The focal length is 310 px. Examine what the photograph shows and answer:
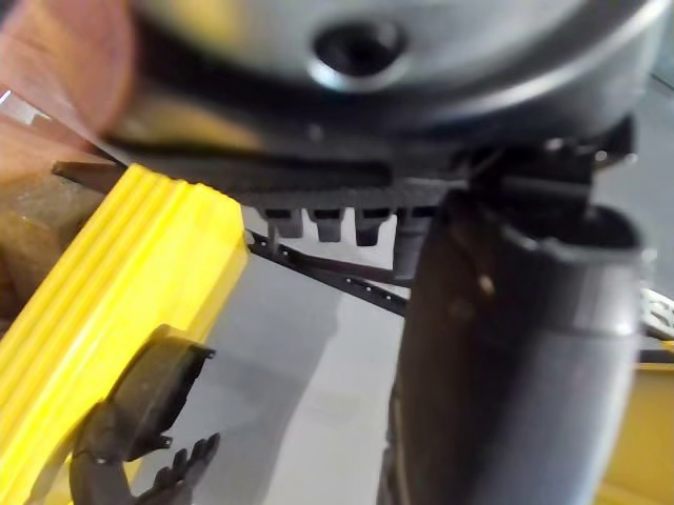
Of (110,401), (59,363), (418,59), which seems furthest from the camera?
(110,401)

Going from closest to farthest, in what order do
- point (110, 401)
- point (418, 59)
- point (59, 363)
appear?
point (418, 59), point (59, 363), point (110, 401)

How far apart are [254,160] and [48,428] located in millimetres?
312

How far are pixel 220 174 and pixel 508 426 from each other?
6.8 cm

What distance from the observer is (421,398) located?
0.206 feet

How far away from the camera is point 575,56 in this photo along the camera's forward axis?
42 millimetres

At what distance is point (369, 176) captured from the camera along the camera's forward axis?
0.198ft

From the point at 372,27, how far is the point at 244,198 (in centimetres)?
4.4

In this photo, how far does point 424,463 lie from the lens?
0.203ft

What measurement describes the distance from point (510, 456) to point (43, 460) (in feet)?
1.158

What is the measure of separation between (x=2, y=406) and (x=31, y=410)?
0.021 meters

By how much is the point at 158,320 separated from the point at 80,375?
0.129m

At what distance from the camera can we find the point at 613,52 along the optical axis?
4.2cm

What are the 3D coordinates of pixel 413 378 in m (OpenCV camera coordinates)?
(0.013, 0.023, 0.065)

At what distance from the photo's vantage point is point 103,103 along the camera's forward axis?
0.165ft

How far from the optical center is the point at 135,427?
304 mm

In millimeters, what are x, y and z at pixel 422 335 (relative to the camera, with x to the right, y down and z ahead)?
(14, 13, 63)

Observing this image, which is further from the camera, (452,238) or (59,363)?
(59,363)

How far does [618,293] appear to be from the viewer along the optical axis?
0.042 meters

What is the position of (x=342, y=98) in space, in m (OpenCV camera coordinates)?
(-0.001, -0.026, 0.048)

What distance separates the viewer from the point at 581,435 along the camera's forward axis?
4.7 cm

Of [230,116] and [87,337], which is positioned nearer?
[230,116]

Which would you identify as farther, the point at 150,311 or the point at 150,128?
the point at 150,311
